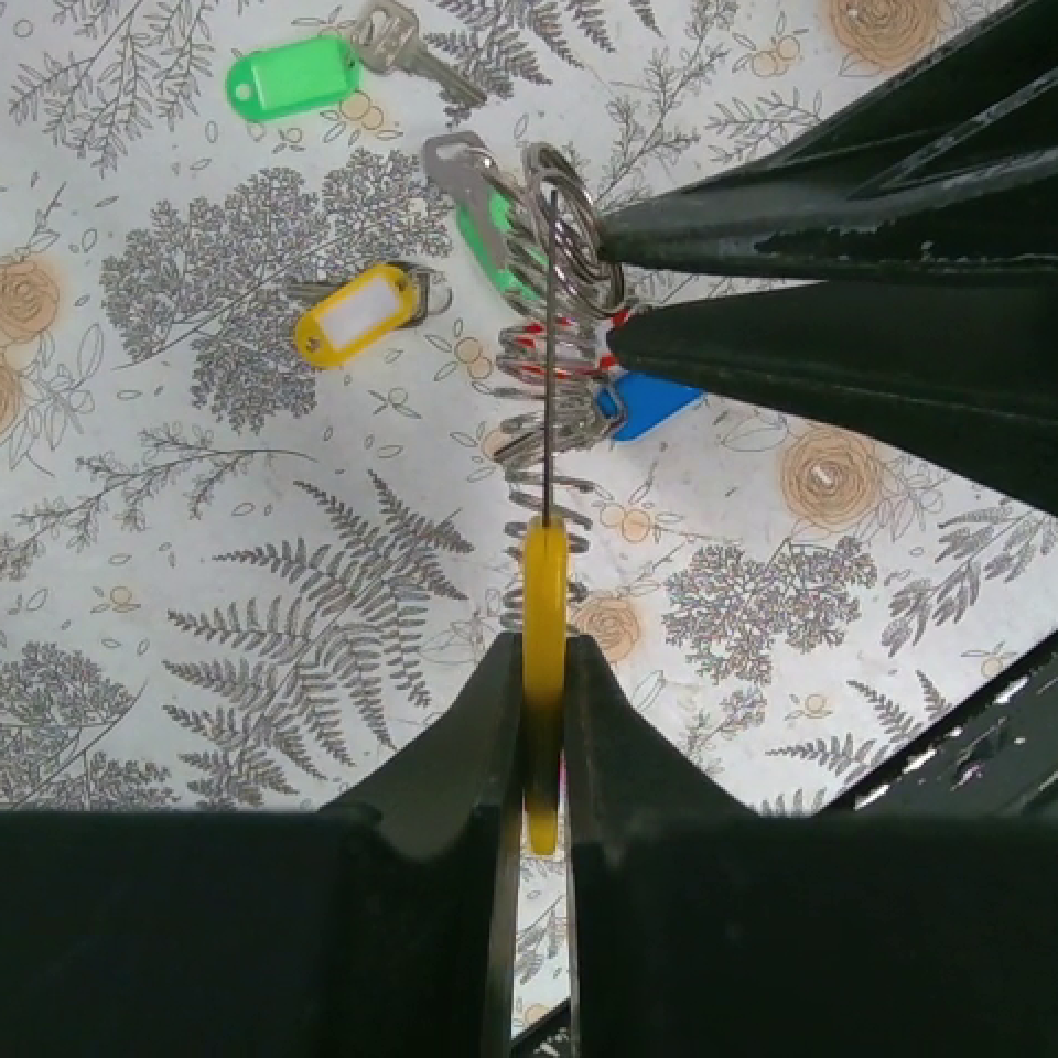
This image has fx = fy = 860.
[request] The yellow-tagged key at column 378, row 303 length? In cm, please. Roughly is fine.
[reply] Approx. 5 cm.
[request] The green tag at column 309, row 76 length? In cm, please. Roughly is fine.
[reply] Approx. 5 cm.
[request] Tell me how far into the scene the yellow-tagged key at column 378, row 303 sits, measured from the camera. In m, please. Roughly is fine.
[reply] Approx. 0.31 m.
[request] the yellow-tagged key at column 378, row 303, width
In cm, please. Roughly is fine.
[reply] Approx. 2 cm.
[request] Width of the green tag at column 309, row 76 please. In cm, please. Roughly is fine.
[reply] Approx. 2 cm.
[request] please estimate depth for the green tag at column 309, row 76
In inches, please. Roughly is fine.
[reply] Approx. 12 in.
